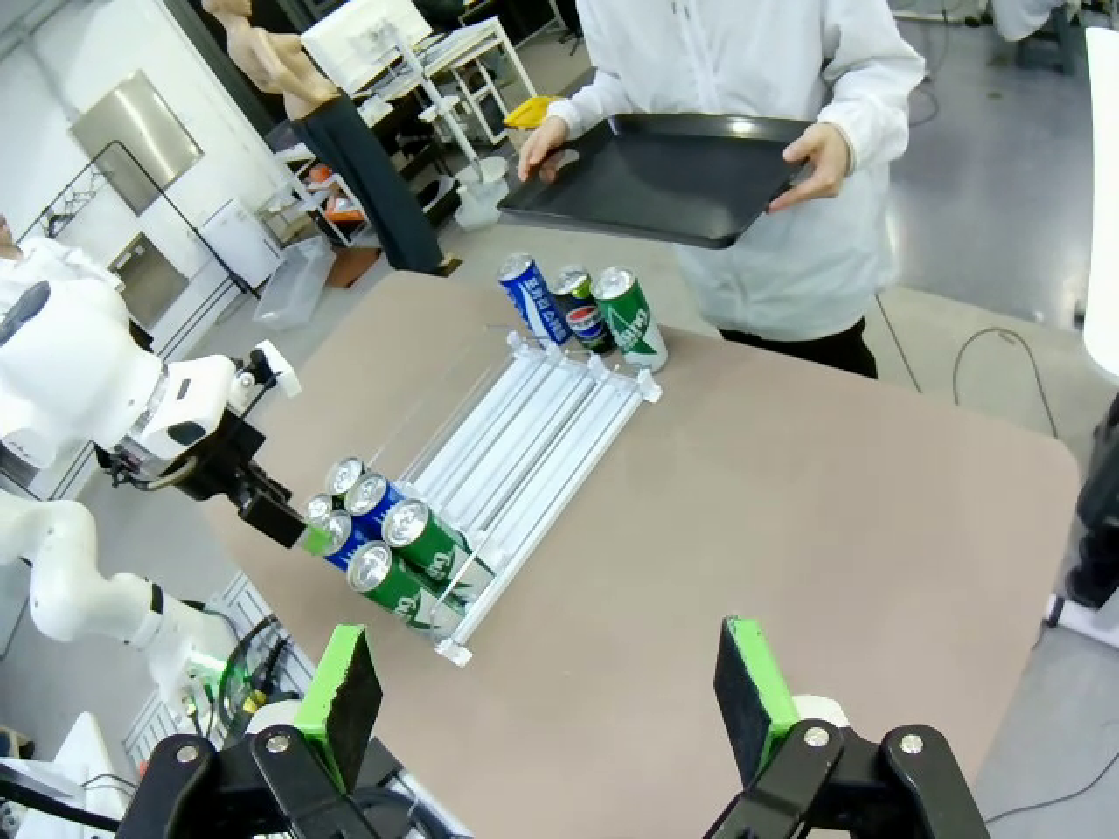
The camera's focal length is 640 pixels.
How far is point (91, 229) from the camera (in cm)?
315.6
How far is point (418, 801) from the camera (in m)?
0.680
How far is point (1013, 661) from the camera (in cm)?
40.4
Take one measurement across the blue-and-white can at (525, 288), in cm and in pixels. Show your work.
Actual span ≈ 13.3 cm
Edges: (508, 257), (556, 343)
Span in pixels = √((556 − 508)² + (343 − 257)²) = 98 px
